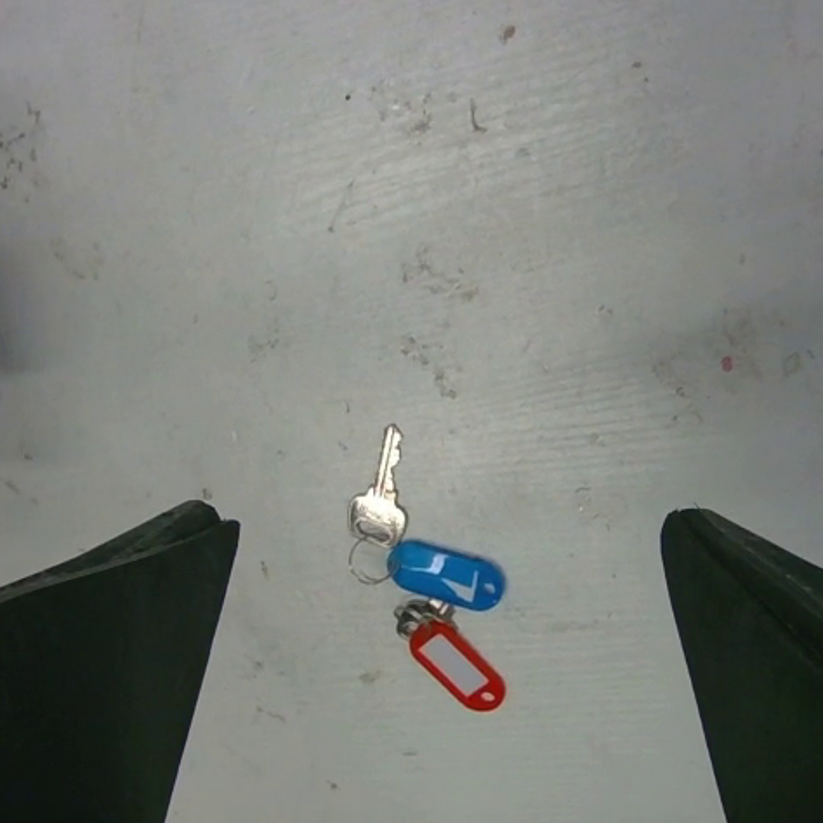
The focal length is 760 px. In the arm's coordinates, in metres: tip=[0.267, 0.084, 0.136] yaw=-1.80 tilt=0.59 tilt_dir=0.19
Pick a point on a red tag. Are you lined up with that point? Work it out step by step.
Red tag: pixel (440, 646)
Where the gripper would land: (546, 346)
Offset right in the image ≈ -0.039 m
Offset up in the image ≈ -0.131 m
Image right, in the arm's axes = (cos(yaw), sin(yaw)) = (cos(-1.80), sin(-1.80)) = (-0.227, -0.974)
Image up, in the arm's axes = (-sin(yaw), cos(yaw)) = (0.974, -0.227)
Move = offset right × image right + offset up × image up = -0.039 × (-0.227, -0.974) + (-0.131) × (0.974, -0.227) = (-0.119, 0.068) m
New position = tip + move = (0.267, 0.084) + (-0.119, 0.068) = (0.148, 0.152) m
Length of the move = √((-0.119)² + 0.068²) = 0.137 m
Lined up (within 0.02 m)? 0.137 ≥ 0.02, so no
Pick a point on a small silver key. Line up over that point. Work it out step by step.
Small silver key: pixel (379, 520)
Where the gripper would land: (546, 346)
Offset right in the image ≈ -0.065 m
Offset up in the image ≈ -0.077 m
Image right, in the arm's axes = (cos(yaw), sin(yaw)) = (cos(-1.80), sin(-1.80)) = (-0.227, -0.974)
Image up, in the arm's axes = (-sin(yaw), cos(yaw)) = (0.974, -0.227)
Move = offset right × image right + offset up × image up = -0.065 × (-0.227, -0.974) + (-0.077) × (0.974, -0.227) = (-0.060, 0.081) m
New position = tip + move = (0.267, 0.084) + (-0.060, 0.081) = (0.207, 0.165) m
Length of the move = √((-0.060)² + 0.081²) = 0.101 m
Lined up to begin with (within 0.02 m)? 0.101 ≥ 0.02, so no
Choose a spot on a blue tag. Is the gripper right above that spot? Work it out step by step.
Blue tag: pixel (455, 577)
Where the gripper would land: (546, 346)
Offset right in the image ≈ -0.031 m
Offset up in the image ≈ -0.096 m
Image right, in the arm's axes = (cos(yaw), sin(yaw)) = (cos(-1.80), sin(-1.80)) = (-0.227, -0.974)
Image up, in the arm's axes = (-sin(yaw), cos(yaw)) = (0.974, -0.227)
Move = offset right × image right + offset up × image up = -0.031 × (-0.227, -0.974) + (-0.096) × (0.974, -0.227) = (-0.086, 0.052) m
New position = tip + move = (0.267, 0.084) + (-0.086, 0.052) = (0.181, 0.136) m
Length of the move = √((-0.086)² + 0.052²) = 0.100 m
Lined up (within 0.02 m)? 0.100 ≥ 0.02, so no
